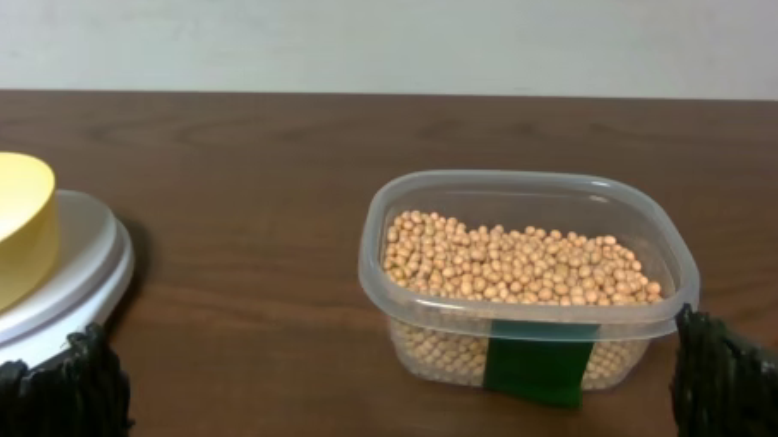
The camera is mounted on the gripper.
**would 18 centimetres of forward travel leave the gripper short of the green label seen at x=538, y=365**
no

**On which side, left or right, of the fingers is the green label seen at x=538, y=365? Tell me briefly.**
Right!

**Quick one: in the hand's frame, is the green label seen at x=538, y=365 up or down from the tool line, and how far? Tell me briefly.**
You'd move 11.6 centimetres down.

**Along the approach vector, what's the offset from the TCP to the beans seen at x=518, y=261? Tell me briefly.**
The beans seen at x=518, y=261 are 18.1 centimetres ahead.

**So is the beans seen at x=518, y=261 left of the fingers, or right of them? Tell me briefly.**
From what I can see, right.

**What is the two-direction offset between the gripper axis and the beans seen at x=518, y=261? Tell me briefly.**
Go 7.0 centimetres right and 9.1 centimetres down.

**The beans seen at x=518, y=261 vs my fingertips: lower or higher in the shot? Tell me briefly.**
The beans seen at x=518, y=261 is higher in the shot.

